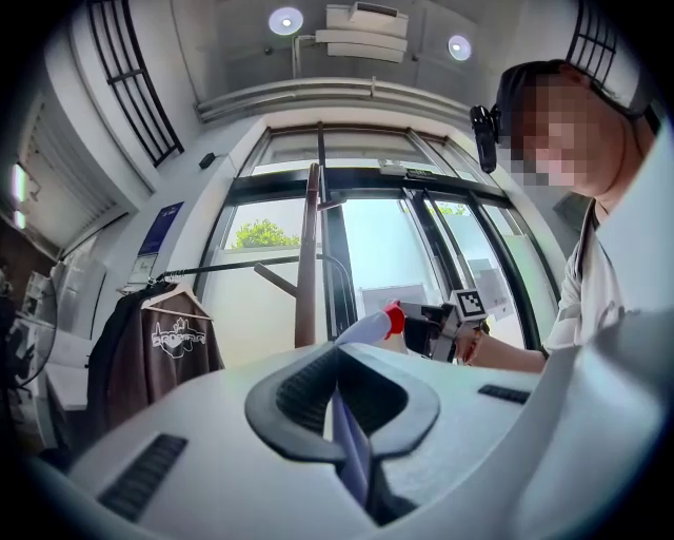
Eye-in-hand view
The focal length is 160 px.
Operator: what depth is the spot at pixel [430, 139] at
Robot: 2.51 metres
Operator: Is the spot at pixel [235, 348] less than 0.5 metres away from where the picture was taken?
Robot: nope
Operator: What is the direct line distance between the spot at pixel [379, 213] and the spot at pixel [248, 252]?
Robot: 1.12 metres
